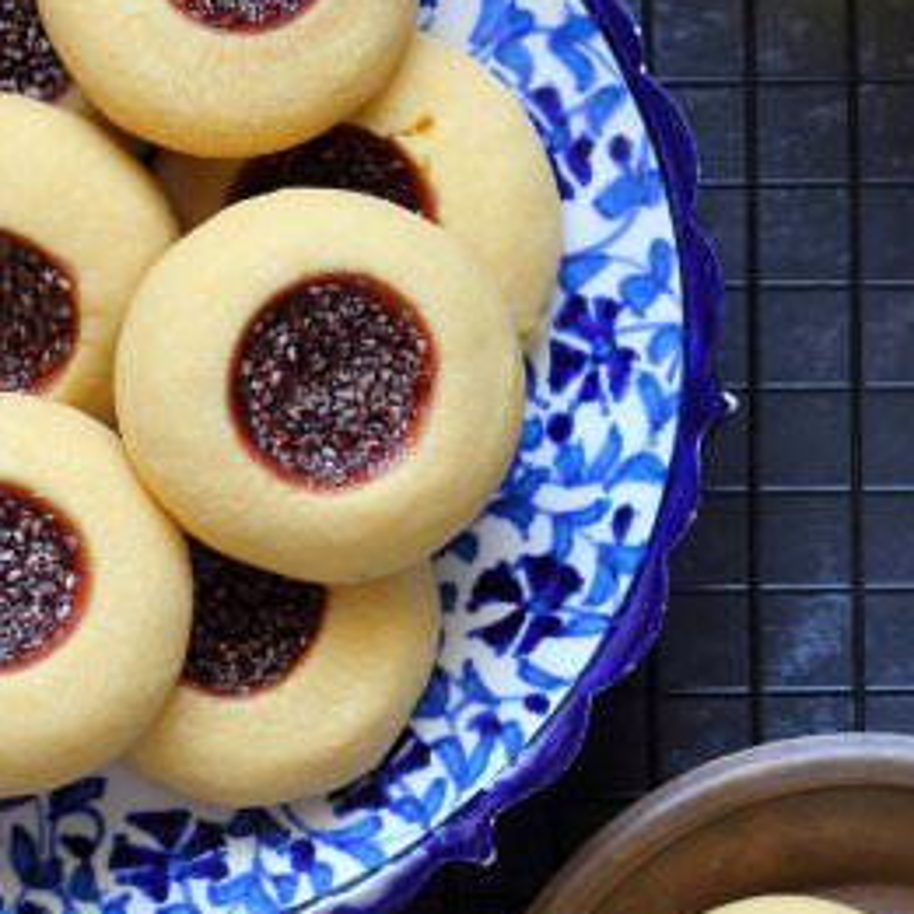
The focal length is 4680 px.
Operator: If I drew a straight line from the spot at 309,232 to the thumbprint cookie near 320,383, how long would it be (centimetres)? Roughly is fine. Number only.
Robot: 2
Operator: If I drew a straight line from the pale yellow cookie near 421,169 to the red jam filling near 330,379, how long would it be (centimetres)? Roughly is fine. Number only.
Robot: 3
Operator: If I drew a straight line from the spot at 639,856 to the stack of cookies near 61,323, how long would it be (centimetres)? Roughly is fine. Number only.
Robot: 11
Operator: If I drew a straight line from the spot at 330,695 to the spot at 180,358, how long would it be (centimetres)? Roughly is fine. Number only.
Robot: 5
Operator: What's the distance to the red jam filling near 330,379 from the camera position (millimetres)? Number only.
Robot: 632
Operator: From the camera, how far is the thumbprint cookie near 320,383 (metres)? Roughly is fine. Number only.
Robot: 0.63
